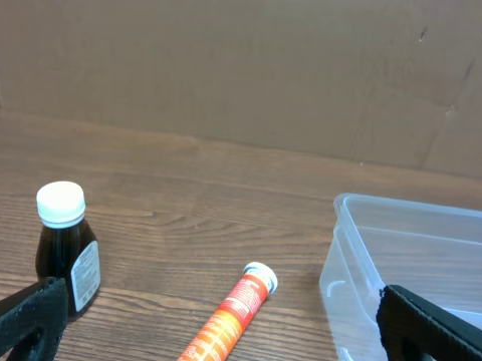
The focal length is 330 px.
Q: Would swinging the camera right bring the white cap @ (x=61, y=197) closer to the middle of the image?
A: No.
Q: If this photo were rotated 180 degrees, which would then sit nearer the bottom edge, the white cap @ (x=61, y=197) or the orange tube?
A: The white cap.
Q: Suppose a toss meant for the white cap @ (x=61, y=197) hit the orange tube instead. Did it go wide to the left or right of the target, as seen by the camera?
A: Right.
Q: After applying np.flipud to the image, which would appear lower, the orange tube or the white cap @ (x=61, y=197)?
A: The white cap.
